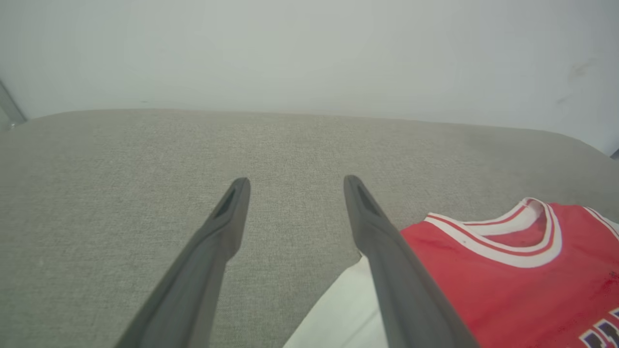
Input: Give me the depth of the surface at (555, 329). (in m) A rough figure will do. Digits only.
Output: 0.16
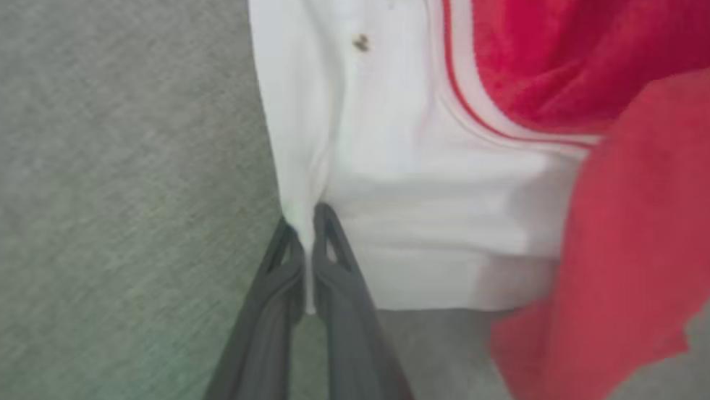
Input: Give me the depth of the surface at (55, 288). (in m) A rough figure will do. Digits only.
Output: 0.09
